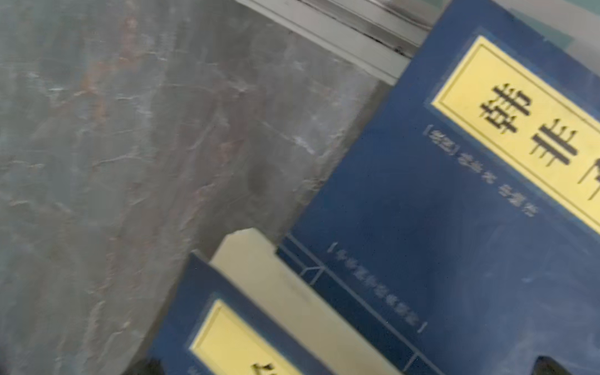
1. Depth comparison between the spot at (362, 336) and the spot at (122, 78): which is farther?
the spot at (122, 78)
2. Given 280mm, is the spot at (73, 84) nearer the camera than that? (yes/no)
yes
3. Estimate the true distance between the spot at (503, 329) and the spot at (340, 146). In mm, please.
96mm
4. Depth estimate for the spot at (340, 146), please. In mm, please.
167mm
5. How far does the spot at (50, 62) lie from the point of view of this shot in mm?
213mm
